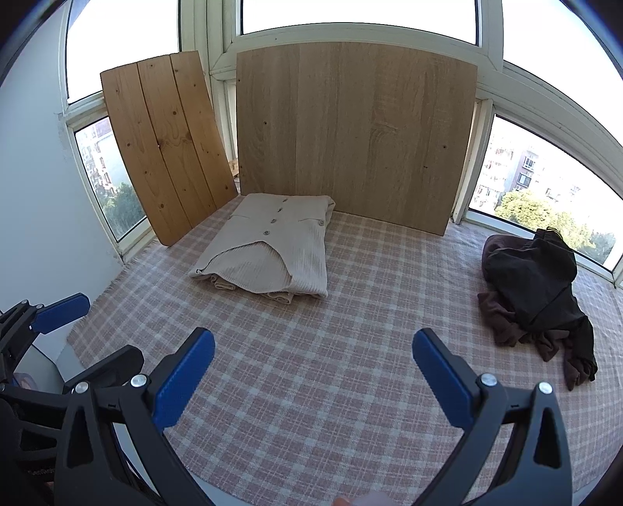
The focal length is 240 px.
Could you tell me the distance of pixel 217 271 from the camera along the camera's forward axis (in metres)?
0.375

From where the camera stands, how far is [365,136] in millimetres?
453

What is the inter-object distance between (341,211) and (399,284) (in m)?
0.250

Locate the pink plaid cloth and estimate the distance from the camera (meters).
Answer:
[331,389], 0.279 meters

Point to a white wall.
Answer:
(43,218)

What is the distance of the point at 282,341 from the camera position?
0.333 meters

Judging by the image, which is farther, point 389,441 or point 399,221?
point 399,221

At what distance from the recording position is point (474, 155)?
1.402 ft

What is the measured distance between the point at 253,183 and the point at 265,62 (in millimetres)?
333

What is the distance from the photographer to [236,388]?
0.908 feet

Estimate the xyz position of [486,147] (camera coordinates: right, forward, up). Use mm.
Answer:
(413, 408, 266)

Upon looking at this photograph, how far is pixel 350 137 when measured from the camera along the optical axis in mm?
466

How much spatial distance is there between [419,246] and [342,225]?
0.183 meters

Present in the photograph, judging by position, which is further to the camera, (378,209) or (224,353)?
(378,209)

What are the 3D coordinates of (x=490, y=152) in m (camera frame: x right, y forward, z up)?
(0.445, 0.429, 0.268)

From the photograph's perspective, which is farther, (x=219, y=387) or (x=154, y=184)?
(x=154, y=184)

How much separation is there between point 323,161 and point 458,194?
358 millimetres

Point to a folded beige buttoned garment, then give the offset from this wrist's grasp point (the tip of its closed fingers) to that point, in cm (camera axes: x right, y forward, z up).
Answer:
(269, 253), offset (-7.8, 29.3, 4.7)

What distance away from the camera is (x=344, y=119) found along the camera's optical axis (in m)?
0.447

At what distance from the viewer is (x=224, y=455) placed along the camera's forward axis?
204 mm
